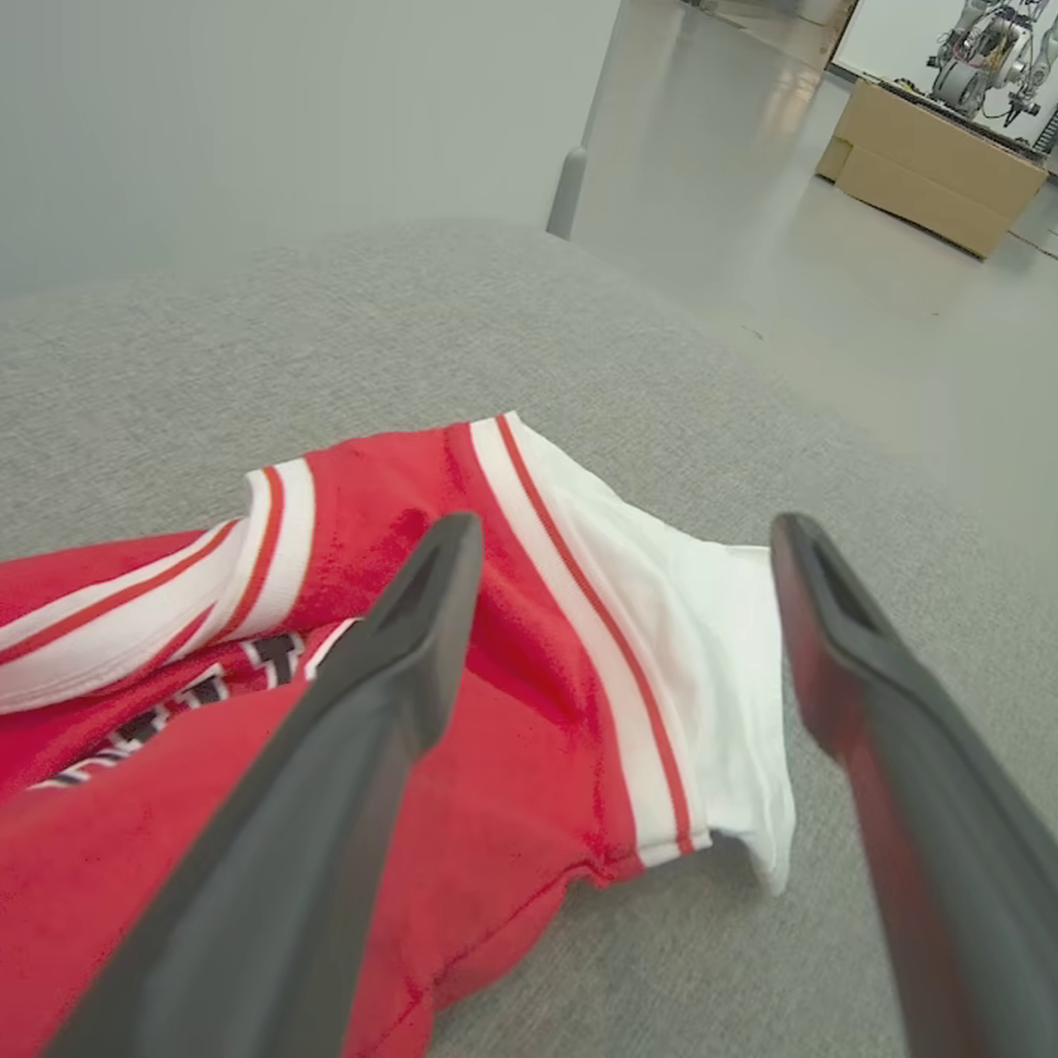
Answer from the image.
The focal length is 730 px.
If this photo were cropped to just its right half, would most of the cardboard box near (906, 157) survive the crop? Answer in JSON.
=> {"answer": "yes"}
Which border of the image, left or right, is nearer to the cardboard box near (906, 157)? Answer in JSON.
=> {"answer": "right"}
